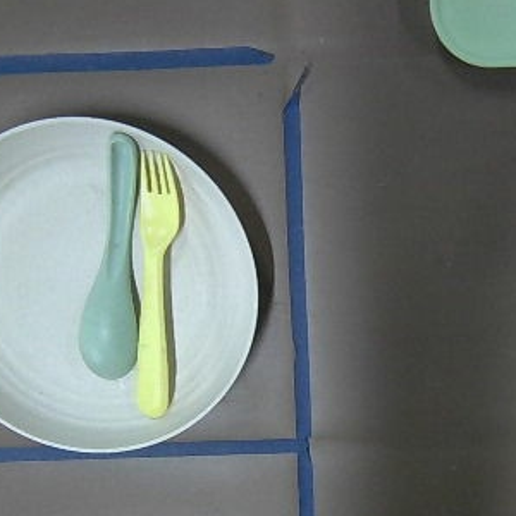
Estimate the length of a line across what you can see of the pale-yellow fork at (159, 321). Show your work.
True size ≈ 16.1 cm
Endpoints: (158, 417), (161, 154)
Size in the image = √((161 − 158)² + (417 − 154)²) = 263 px
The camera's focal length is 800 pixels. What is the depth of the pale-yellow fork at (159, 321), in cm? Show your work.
Distance from the camera = focal length × true size / size in the image = 800 × 16.1 / 263 = 49.0 cm
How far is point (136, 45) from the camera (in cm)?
45.7
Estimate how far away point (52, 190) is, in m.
0.480
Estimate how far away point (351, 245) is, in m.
0.490
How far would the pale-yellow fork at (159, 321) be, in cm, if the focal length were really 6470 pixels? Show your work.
Distance from the camera = focal length × true size / size in the image = 6470 × 16.1 / 263 = 396.1 cm
